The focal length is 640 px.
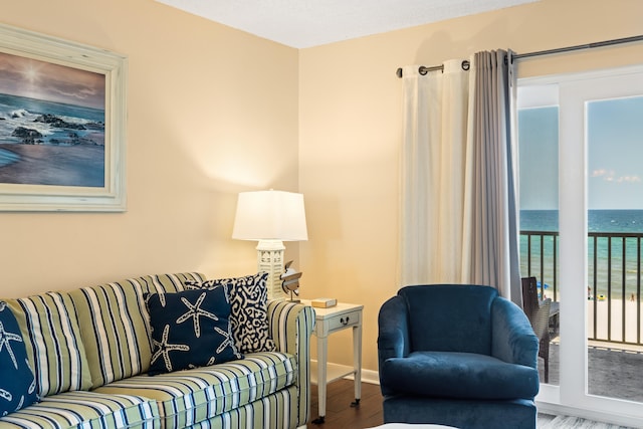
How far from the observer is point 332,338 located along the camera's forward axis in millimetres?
4734

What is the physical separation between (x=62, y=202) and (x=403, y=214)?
206cm

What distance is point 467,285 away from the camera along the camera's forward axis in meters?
3.70

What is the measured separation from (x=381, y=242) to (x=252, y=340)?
1.41 meters

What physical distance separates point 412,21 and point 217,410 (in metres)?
2.73

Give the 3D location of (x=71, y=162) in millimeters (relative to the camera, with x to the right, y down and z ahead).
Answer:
(-1283, -268, 3281)

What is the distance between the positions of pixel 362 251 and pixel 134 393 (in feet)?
7.23

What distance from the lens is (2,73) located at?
2996mm

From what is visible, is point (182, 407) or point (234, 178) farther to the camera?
point (234, 178)

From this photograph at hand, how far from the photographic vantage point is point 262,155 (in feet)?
14.9

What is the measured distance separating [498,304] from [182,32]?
97.8 inches

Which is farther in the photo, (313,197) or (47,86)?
(313,197)

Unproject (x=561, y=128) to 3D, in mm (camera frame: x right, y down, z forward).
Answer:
(1416, -511, 3775)

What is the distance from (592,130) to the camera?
369 cm

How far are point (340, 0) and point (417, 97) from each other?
81 centimetres

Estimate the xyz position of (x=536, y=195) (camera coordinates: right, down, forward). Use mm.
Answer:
(1305, -116, 3885)

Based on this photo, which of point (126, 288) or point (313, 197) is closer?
point (126, 288)

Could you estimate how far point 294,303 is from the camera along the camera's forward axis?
3580 mm

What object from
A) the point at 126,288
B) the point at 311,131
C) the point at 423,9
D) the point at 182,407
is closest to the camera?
the point at 182,407

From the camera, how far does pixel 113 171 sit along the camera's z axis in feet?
11.4

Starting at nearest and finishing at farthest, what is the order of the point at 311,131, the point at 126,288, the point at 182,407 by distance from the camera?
the point at 182,407 < the point at 126,288 < the point at 311,131

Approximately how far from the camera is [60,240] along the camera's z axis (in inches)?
129

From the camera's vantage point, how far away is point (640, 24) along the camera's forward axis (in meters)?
3.47
